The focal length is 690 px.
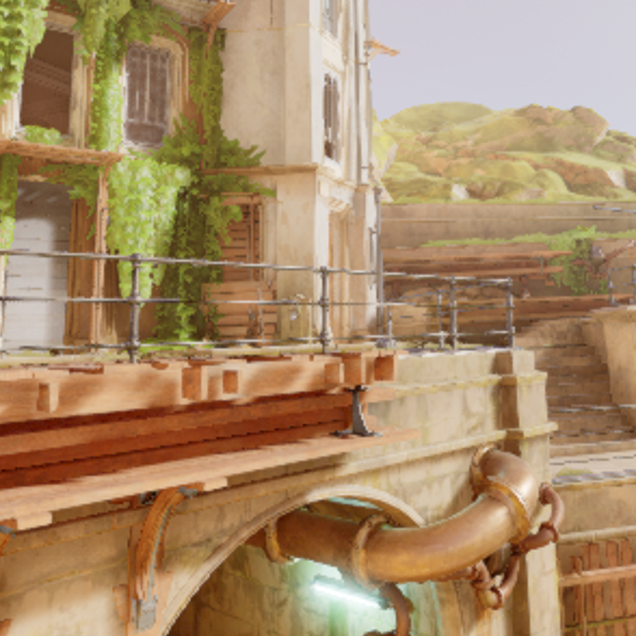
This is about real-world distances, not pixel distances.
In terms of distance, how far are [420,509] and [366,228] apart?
1288cm

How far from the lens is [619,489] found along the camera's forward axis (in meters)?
9.82

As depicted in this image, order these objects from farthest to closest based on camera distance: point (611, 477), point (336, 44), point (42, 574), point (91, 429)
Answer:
point (336, 44) → point (611, 477) → point (42, 574) → point (91, 429)

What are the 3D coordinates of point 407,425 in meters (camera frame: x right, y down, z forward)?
(1.05, 1.15, 7.86)

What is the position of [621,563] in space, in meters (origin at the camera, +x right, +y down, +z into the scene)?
(4.35, 3.46, 9.78)

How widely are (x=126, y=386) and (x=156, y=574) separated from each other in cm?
171

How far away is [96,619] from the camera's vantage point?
5.78 m

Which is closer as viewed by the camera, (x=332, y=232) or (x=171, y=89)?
(x=171, y=89)

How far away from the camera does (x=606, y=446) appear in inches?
474

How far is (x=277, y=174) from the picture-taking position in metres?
17.7

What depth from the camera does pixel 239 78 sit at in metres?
18.3

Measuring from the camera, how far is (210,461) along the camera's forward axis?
578cm

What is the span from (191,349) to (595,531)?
989 centimetres

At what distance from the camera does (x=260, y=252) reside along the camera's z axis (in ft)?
59.1

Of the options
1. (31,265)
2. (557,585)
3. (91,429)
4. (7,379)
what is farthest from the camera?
(31,265)

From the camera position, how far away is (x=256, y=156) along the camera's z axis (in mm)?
18144

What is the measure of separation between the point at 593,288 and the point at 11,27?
17.0m

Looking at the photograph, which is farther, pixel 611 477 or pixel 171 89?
pixel 171 89

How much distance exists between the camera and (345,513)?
904 centimetres

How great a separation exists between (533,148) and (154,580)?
31.5 meters

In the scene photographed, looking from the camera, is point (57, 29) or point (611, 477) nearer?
point (611, 477)

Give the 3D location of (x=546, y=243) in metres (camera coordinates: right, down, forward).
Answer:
(7.24, -2.36, 20.88)

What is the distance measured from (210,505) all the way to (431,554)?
244 centimetres
